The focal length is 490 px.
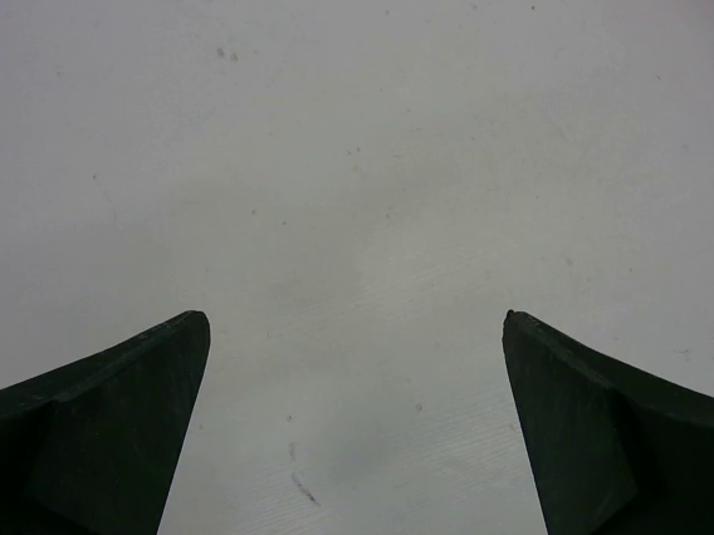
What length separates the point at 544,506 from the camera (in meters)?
0.115

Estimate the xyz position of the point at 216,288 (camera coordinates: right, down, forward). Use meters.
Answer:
(-0.101, 0.015, 0.358)

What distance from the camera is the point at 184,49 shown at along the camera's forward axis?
39.4cm

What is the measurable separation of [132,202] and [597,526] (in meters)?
0.364

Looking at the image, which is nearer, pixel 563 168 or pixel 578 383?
pixel 578 383

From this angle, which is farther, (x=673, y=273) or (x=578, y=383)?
(x=673, y=273)

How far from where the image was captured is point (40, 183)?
36.9cm

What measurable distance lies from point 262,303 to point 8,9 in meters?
0.313

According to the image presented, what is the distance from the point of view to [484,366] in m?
0.352

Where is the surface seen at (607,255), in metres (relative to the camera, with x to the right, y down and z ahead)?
(0.193, -0.009, 0.371)

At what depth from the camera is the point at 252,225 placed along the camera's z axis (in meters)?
0.367

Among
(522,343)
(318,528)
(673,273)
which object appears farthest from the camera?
(673,273)

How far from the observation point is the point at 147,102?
384mm

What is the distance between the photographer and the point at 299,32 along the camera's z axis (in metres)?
0.400

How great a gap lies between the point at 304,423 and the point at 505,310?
16.6 cm

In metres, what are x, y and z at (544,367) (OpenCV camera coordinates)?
(0.044, 0.023, 0.113)

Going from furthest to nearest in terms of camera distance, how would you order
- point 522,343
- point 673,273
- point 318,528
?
point 673,273 > point 318,528 > point 522,343

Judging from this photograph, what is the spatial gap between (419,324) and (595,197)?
0.174m

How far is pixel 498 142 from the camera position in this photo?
38.6cm

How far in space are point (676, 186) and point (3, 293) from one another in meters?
0.516

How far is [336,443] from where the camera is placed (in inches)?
13.34

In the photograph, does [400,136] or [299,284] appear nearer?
[299,284]

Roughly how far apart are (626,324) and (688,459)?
1.115 ft
